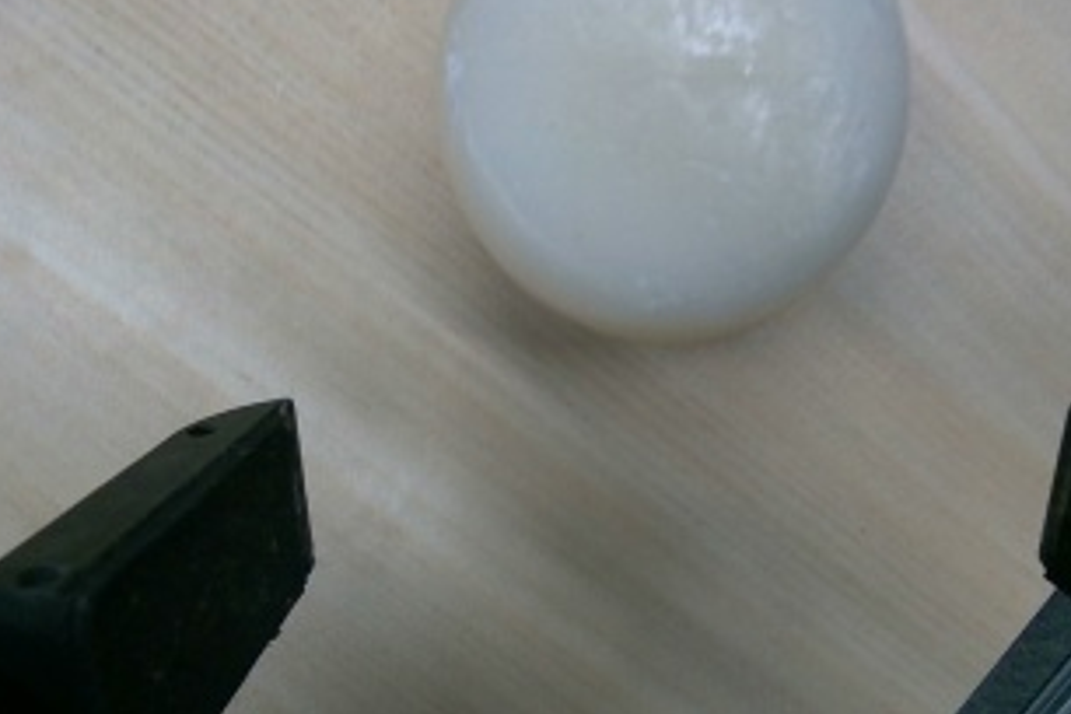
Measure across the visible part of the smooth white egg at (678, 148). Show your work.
Real size ≈ 6.0 cm
Opposite edges: (446, 148), (901, 148)
Size in the image = 901 − 446 = 455 px
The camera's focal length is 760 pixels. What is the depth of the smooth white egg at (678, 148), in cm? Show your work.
Distance from the camera = focal length × real size / size in the image = 760 × 6.0 / 455 = 10.0 cm
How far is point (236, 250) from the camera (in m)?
0.129
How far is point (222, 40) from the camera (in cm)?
12.6
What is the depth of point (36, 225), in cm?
12.6
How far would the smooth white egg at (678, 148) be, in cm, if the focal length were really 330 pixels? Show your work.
Distance from the camera = focal length × real size / size in the image = 330 × 6.0 / 455 = 4.4 cm
